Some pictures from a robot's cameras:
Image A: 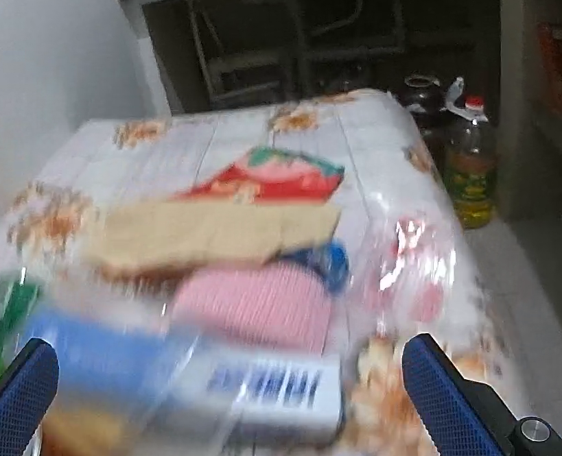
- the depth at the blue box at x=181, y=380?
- 23.1 cm
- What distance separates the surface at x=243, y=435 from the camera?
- 24.4 cm
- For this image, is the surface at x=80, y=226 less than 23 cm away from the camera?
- No
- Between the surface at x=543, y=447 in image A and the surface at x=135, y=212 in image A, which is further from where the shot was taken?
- The surface at x=135, y=212 in image A
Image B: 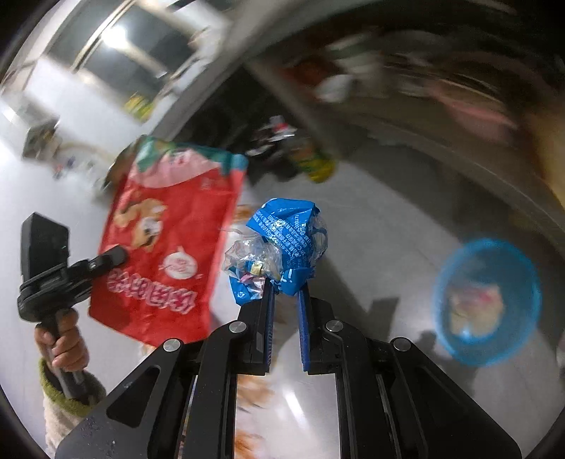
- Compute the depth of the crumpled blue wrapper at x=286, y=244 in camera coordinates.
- 9.9 cm
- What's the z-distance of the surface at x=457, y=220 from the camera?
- 54.3 cm
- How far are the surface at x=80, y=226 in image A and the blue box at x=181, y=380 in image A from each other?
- 34.3 cm
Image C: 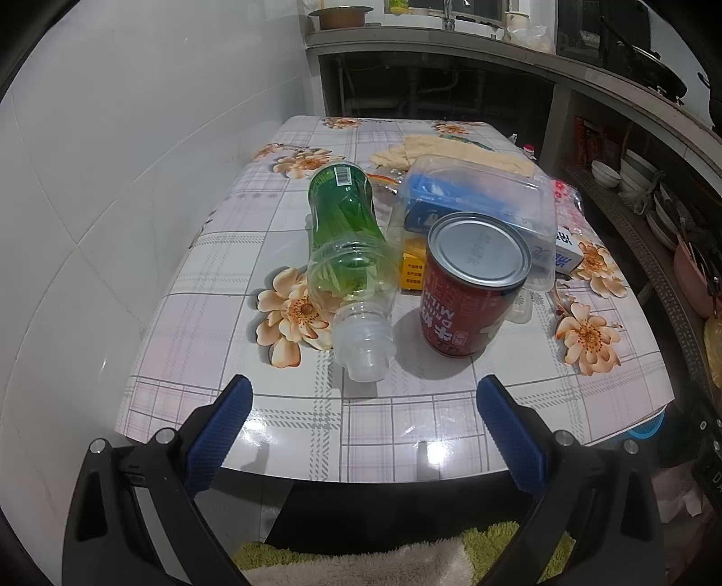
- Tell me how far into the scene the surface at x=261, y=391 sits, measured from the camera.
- 19.2 cm
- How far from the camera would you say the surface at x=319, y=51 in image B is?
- 65.6 cm
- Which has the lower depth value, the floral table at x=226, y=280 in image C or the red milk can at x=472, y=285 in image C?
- The red milk can
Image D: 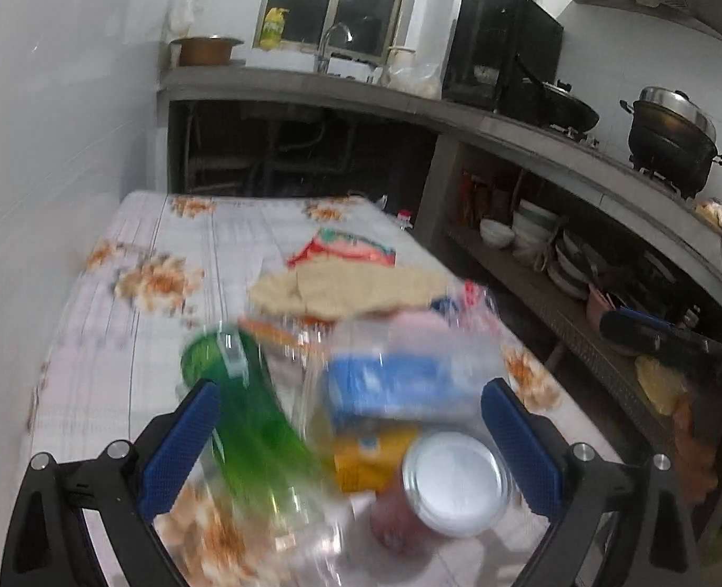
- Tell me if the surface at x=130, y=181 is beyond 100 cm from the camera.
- No
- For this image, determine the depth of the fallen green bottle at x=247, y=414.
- 18.0 cm
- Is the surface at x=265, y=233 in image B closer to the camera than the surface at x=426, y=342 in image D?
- Yes
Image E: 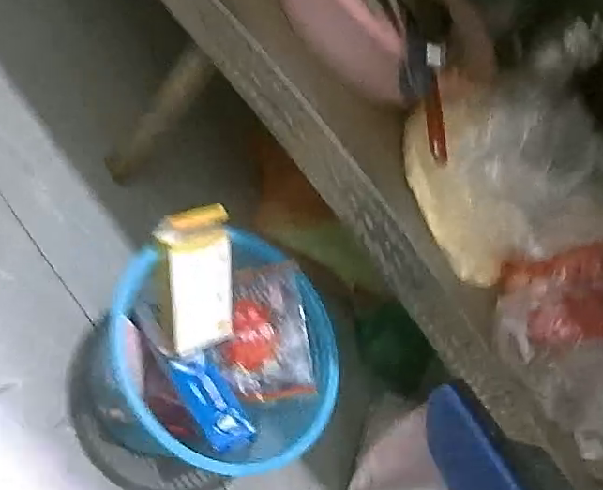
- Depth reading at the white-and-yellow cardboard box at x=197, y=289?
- 52.8 cm
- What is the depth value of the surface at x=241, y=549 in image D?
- 14.9 cm
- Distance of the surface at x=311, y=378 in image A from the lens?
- 24.5 cm
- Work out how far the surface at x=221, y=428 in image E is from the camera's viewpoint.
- 55.4 cm
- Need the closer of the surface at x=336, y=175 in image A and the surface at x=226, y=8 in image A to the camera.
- The surface at x=336, y=175 in image A
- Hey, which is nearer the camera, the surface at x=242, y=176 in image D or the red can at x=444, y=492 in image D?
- The red can at x=444, y=492 in image D
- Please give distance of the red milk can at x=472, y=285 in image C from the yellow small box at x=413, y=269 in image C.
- 9.9 cm
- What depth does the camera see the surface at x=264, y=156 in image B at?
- 111.7 cm
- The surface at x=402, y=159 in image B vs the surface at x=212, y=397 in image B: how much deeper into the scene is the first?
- 74.1 cm
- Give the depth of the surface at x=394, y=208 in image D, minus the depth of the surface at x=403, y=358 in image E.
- 80.1 cm
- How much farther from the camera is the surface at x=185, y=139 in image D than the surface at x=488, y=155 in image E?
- 70.0 cm
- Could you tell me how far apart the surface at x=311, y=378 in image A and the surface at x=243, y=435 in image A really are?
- 5.8 cm
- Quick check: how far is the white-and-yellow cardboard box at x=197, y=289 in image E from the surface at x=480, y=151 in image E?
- 29.3 cm
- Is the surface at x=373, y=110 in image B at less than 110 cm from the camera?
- Yes
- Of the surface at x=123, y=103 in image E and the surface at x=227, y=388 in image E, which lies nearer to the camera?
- The surface at x=227, y=388 in image E
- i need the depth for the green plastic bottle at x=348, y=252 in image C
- 18.4 cm
